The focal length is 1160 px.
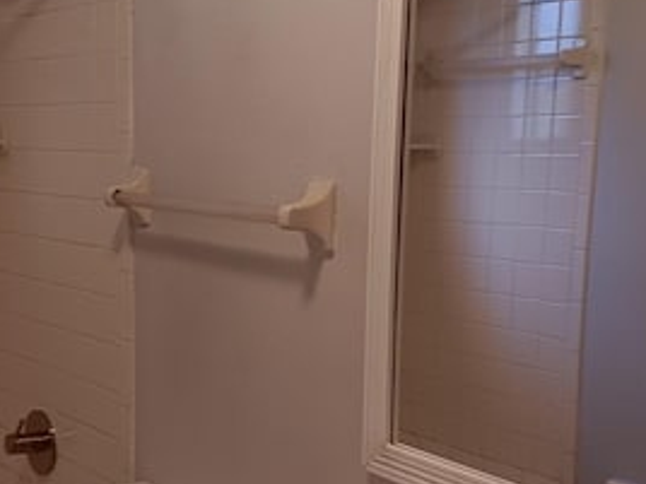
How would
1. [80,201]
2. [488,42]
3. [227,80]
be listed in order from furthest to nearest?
[80,201] > [227,80] > [488,42]

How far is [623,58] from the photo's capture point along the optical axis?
161 centimetres

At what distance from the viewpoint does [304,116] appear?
207 centimetres

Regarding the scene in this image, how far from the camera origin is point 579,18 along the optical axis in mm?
1670

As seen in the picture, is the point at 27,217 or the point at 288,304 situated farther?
the point at 27,217

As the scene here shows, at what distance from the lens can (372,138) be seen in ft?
6.27

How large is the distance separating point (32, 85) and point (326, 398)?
1.40 m

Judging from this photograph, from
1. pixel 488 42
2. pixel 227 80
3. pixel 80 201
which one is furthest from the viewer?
pixel 80 201

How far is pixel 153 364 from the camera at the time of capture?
2560 millimetres

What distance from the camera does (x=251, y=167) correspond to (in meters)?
2.21

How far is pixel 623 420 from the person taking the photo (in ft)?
5.33

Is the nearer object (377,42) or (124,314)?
(377,42)

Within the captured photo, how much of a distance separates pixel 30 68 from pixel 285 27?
1129mm

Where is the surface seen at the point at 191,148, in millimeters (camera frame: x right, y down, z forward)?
(-272, -194, 2393)

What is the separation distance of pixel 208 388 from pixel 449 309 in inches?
27.1

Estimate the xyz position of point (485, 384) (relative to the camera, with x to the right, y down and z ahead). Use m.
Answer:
(0.25, 0.22, 1.81)

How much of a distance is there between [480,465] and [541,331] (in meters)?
0.22

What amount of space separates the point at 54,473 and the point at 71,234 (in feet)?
2.14

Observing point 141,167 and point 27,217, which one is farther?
point 27,217

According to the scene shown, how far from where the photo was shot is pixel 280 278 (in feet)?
7.00

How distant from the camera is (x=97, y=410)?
2777 millimetres

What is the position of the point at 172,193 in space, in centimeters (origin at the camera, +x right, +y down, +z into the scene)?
(-32, -10, 247)

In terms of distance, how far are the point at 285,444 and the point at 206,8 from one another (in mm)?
873
